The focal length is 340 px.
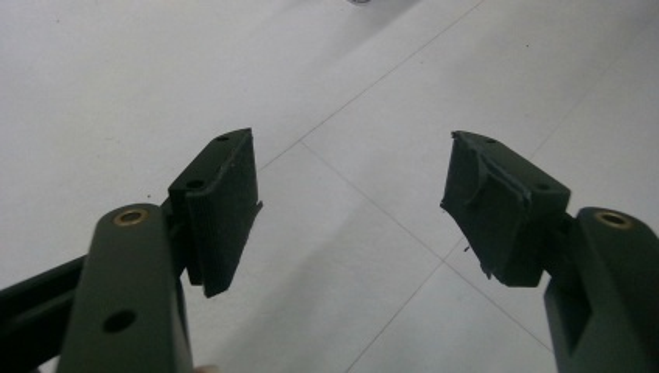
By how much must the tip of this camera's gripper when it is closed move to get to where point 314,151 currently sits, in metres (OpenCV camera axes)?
(-0.013, -0.014, 0.069)

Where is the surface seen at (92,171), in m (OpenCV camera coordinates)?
(-0.123, -0.008, 0.173)

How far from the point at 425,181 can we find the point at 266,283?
88 millimetres

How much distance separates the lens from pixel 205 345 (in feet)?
0.426

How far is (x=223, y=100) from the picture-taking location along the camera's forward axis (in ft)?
0.647

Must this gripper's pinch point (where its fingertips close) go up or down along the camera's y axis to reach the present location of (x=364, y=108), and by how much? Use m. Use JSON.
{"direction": "up", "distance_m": 0.040}

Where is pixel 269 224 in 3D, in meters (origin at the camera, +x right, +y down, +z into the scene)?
(-0.028, 0.017, 0.156)

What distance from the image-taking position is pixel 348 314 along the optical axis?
0.135 meters

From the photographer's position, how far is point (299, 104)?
194mm

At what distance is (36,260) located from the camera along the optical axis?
14.9 cm

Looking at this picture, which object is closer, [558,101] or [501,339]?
[501,339]

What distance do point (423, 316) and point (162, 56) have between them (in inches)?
8.52

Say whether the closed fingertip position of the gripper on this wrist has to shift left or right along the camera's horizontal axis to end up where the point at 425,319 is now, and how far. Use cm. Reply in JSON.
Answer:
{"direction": "right", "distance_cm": 3.3}

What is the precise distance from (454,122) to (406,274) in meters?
0.089

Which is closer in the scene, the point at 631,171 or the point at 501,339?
the point at 501,339

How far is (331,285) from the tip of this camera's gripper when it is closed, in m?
0.057

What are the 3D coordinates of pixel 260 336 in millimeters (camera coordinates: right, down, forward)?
(-27, 58, 131)

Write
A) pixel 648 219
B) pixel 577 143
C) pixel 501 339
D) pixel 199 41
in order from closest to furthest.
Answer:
pixel 501 339
pixel 648 219
pixel 577 143
pixel 199 41

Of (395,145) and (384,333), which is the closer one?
(384,333)

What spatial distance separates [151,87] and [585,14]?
0.287 m

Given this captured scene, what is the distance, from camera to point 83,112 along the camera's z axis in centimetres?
19.5

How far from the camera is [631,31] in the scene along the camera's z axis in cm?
21.5

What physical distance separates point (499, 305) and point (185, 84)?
0.203 metres

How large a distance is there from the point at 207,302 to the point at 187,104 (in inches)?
4.56

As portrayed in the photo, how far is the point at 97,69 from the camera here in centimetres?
21.4

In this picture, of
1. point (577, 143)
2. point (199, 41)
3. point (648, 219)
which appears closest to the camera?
point (648, 219)

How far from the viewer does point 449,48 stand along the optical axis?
0.212 meters
